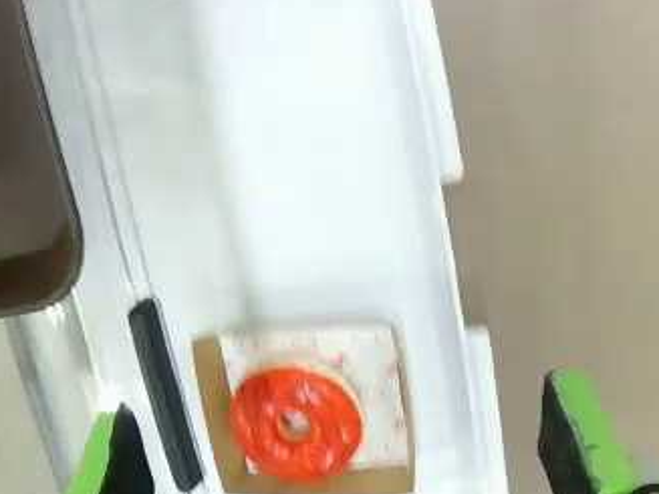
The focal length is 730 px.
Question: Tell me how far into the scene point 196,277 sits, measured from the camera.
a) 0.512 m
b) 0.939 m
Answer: a) 0.512 m

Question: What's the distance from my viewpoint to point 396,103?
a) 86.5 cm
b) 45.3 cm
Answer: b) 45.3 cm

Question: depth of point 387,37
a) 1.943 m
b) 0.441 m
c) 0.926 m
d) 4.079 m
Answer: b) 0.441 m

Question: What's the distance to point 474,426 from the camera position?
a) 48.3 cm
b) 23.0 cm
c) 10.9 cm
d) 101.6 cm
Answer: a) 48.3 cm

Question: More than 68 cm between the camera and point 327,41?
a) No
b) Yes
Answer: a) No

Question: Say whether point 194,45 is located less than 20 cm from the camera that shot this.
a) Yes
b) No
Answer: b) No

